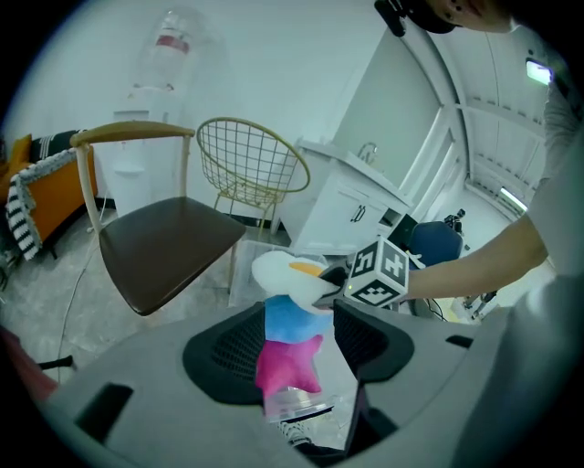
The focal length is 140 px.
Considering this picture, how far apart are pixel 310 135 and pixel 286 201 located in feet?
1.717

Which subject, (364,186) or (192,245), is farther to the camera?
(364,186)

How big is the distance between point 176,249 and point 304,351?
530 mm

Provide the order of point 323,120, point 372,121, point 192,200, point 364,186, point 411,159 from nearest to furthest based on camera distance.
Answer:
point 192,200 → point 364,186 → point 323,120 → point 372,121 → point 411,159

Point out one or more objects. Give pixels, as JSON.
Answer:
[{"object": "blue pillow", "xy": [290, 321]}]

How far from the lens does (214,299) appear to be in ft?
1.952

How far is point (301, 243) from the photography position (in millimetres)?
830

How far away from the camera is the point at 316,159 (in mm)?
716

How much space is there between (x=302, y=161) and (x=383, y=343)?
0.495 metres

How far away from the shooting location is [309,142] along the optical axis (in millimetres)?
758

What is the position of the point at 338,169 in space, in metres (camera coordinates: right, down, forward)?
(0.197, -0.308, 0.592)

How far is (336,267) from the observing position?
0.967 feet

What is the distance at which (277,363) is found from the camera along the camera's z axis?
1.185 ft

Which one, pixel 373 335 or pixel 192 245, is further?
pixel 192 245

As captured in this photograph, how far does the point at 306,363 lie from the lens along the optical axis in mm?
383

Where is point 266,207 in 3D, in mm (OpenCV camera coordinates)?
(-142, -134, 646)

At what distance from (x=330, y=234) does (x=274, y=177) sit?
0.586 metres

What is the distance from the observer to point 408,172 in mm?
1527
